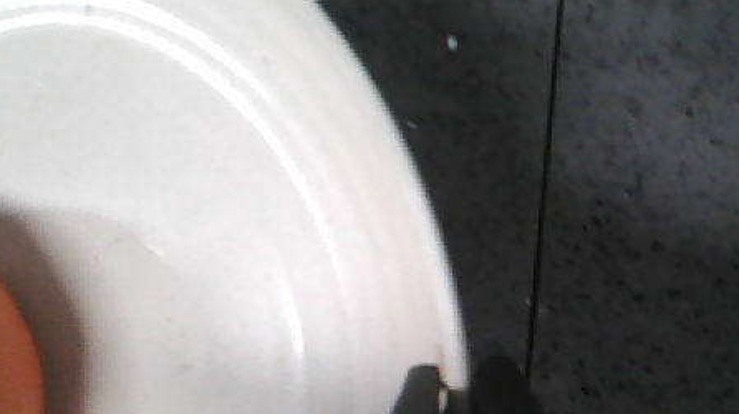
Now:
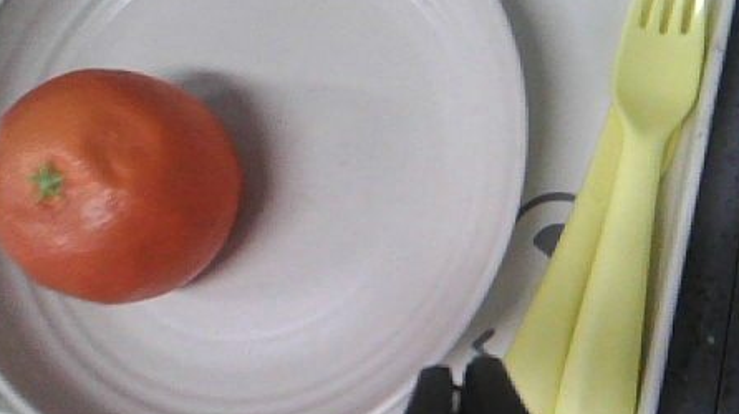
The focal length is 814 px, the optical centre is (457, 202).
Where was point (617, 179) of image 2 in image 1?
out of view
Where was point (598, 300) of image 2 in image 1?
out of view
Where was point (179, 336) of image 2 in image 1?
out of view
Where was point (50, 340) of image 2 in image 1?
out of view
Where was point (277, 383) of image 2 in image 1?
out of view
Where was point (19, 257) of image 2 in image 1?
out of view
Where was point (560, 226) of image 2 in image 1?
out of view
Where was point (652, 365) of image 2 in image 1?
out of view
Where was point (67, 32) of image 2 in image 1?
out of view
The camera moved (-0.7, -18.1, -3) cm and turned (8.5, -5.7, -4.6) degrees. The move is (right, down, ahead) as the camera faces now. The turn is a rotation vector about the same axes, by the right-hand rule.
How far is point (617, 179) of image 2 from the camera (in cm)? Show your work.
Same point in image 1: out of view, so can't triangulate
Depth by eye ≈ 23.9 cm
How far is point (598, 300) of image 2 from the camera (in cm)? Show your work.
Same point in image 1: out of view, so can't triangulate
Depth by eye ≈ 23.4 cm
